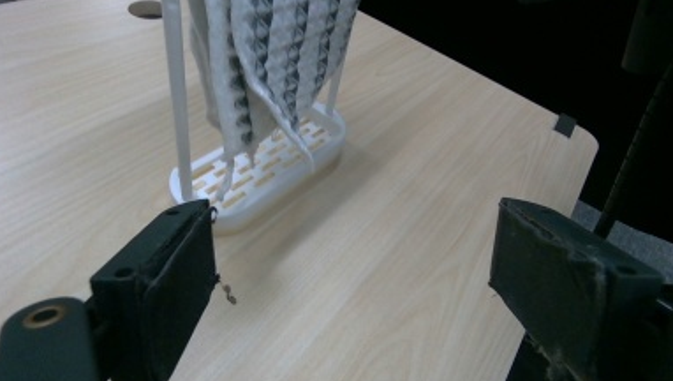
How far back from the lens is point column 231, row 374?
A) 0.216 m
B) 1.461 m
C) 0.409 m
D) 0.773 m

A

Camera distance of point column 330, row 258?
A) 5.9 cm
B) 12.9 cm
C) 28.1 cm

C

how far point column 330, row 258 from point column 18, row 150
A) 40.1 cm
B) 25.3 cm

B

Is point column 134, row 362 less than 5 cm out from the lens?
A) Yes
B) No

B

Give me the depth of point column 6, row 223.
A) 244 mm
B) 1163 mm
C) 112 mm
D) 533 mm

A

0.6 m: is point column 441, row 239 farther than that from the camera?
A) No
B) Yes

A

